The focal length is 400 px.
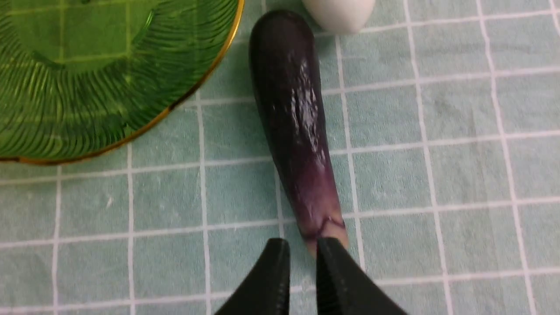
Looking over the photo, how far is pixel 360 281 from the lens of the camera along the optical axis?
8.8cm

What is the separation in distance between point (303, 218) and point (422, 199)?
0.259ft

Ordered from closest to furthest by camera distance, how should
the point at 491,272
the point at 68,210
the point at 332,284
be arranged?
the point at 332,284, the point at 491,272, the point at 68,210

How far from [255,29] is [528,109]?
0.590 feet

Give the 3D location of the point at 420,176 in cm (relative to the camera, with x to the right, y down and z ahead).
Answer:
(8.3, 0.7, 25.1)

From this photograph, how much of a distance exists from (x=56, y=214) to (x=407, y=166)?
0.229 meters

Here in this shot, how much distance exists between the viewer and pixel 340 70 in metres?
0.267

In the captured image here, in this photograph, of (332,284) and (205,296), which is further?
(205,296)

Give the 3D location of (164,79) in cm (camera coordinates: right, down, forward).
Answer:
(-8.2, -5.6, 26.3)

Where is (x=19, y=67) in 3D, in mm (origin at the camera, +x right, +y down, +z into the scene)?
(-189, -69, 280)

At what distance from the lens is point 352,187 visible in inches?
9.95

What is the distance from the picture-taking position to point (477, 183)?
24.8 centimetres

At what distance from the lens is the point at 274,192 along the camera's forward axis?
25.4cm

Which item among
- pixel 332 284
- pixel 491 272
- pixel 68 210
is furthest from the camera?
pixel 68 210

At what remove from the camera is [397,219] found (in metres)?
0.247

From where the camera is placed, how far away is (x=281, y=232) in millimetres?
249

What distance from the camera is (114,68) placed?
0.905ft

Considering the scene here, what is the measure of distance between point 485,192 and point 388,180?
0.195 ft

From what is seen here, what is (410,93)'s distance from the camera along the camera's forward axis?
0.261 metres

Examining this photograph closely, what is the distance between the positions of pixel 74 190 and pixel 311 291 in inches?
6.58

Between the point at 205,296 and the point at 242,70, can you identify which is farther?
the point at 242,70

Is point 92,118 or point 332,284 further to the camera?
point 92,118

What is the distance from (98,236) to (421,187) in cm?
20.7
